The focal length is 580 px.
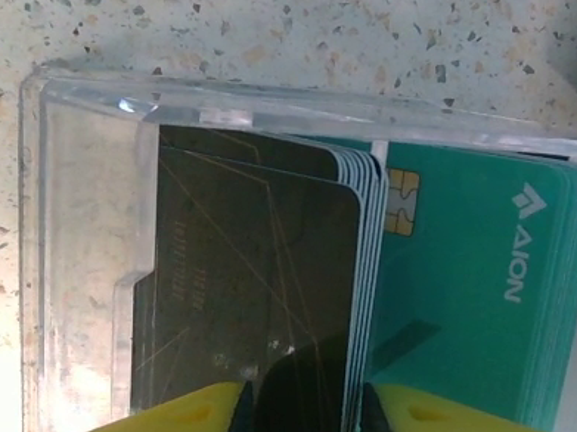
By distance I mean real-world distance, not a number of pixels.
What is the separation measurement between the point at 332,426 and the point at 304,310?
0.65 inches

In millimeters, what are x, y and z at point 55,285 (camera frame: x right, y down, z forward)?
(-50, 15, 125)

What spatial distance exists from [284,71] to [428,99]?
4.0cm

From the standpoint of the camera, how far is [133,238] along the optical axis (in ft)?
0.42

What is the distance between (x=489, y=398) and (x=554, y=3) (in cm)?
11.4

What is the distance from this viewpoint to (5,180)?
0.379ft

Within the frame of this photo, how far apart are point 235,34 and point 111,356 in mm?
77

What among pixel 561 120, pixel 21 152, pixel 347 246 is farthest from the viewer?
pixel 561 120

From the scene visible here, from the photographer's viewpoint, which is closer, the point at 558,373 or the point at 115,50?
the point at 558,373

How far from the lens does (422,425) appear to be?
0.07 metres

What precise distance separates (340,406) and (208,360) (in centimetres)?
2.2

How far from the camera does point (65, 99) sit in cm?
11.5

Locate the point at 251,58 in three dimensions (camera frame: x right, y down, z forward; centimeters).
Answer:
(-0.8, -3.5, 12.6)

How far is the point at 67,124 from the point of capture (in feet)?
0.38

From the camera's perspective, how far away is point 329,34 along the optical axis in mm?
131

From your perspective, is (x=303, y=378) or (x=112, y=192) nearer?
(x=303, y=378)

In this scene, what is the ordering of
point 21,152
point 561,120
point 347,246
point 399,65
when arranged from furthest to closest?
1. point 561,120
2. point 399,65
3. point 21,152
4. point 347,246

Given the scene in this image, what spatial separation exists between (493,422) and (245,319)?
0.117 ft

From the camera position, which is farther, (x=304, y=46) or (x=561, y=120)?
(x=561, y=120)

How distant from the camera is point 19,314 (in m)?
0.12

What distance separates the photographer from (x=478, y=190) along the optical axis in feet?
0.26

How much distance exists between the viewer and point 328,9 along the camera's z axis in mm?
129

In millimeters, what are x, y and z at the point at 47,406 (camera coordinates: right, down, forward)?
(-54, 43, 131)
